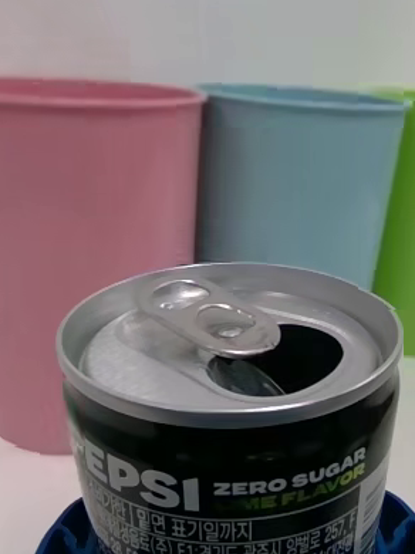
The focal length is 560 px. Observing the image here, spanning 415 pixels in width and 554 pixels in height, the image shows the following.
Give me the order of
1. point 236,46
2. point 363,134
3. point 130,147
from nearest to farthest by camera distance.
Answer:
point 130,147
point 363,134
point 236,46

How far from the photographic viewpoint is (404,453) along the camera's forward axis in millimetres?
374

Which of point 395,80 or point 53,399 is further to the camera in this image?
point 395,80

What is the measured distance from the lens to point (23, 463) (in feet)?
1.174

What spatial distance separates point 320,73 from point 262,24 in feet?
0.242

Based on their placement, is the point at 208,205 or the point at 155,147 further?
the point at 208,205

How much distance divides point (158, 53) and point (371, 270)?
0.790 ft

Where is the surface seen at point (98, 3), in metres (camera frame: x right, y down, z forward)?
(-0.079, -0.201, 0.429)

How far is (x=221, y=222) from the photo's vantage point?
0.396 metres

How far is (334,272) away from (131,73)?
0.739 ft

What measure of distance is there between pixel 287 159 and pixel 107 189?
0.401ft

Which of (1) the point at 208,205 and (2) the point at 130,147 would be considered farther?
(1) the point at 208,205

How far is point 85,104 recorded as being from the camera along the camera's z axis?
279mm

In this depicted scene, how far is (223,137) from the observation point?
37.4cm

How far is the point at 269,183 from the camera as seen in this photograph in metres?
0.369

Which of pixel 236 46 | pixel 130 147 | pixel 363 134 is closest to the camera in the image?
pixel 130 147

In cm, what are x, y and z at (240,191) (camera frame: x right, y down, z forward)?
(2.3, -5.7, 37.9)

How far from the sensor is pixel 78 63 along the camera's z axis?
17.22 inches

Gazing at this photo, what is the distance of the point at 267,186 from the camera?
0.370 meters

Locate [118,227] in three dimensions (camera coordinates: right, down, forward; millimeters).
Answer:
(-49, -27, 314)

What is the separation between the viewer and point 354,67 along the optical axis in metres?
0.532

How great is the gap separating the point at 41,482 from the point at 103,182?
0.616 feet

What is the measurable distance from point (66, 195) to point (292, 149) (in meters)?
0.145
